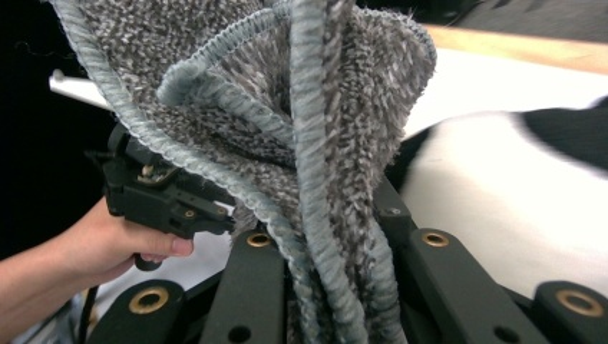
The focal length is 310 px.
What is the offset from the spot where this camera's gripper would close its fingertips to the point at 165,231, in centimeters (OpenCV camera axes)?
(-10.4, 3.5, 10.3)

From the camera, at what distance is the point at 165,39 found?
86 millimetres

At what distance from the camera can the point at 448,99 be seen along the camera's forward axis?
33.1cm

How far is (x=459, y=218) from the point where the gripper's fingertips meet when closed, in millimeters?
186

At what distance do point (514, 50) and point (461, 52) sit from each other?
5.7 cm

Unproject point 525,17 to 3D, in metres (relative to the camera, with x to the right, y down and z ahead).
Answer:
(0.926, -0.642, 1.289)

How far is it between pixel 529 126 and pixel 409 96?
254 mm

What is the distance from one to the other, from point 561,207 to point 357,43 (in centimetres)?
24.0

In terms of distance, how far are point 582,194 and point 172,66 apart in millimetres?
285

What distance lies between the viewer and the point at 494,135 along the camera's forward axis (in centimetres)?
28.5

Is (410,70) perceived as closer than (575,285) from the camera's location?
No

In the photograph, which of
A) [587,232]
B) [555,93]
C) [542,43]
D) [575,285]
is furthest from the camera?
[542,43]

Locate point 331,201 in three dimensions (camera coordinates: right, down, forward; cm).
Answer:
(0.6, 0.7, 7.0)

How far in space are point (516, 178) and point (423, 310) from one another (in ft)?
0.792

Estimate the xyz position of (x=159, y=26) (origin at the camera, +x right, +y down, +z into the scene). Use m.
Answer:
(-0.040, -0.040, 0.085)

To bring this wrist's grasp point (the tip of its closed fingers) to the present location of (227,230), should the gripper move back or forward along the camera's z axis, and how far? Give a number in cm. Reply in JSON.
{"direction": "forward", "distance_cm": 10.6}

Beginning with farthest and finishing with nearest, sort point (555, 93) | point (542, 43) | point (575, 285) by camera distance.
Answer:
point (542, 43), point (555, 93), point (575, 285)

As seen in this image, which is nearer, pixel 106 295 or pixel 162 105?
pixel 162 105

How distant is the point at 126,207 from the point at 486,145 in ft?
0.984

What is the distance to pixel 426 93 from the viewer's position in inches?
13.70

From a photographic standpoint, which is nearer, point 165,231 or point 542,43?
point 165,231

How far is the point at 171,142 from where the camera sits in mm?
78

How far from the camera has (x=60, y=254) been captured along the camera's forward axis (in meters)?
0.231

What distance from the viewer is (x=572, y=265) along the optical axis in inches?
8.06

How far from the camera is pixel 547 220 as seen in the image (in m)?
0.227

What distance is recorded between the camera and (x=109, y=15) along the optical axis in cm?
8.2

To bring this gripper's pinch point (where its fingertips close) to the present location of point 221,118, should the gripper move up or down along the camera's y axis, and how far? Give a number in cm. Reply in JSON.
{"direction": "up", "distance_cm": 2.0}
